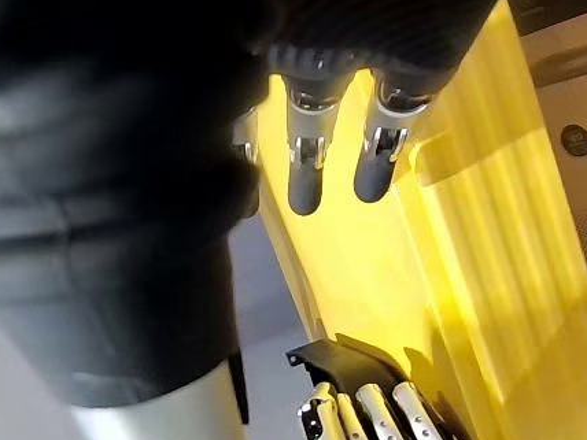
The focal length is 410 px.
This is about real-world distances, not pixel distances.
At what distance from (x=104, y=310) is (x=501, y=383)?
17.9 centimetres

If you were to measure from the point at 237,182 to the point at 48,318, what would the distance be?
35 mm

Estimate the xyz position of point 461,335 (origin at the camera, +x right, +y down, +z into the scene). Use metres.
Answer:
(0.074, 0.051, 0.183)

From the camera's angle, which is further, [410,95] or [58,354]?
[410,95]

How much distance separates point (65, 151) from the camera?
0.05m

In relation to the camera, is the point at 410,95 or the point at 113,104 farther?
the point at 410,95

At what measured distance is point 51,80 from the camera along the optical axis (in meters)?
0.05

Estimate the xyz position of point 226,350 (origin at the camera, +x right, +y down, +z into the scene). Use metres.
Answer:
(-0.013, 0.025, 0.079)

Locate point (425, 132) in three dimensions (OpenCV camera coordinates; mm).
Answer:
(55, -36, 185)

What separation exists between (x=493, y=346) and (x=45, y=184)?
0.18 meters

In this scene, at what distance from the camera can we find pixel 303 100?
5.41 inches

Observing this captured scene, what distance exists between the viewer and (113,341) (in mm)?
64

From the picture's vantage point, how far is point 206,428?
0.09m

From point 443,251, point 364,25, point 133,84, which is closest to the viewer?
point 133,84

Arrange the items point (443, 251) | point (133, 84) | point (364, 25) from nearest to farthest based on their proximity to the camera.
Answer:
point (133, 84)
point (364, 25)
point (443, 251)

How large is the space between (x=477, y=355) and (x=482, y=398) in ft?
0.07

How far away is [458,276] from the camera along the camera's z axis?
179mm

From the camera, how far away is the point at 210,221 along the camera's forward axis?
0.07 metres

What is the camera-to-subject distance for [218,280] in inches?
2.80

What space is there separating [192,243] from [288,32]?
0.141ft

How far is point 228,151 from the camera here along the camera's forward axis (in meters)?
0.07

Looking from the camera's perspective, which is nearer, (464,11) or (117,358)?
(117,358)
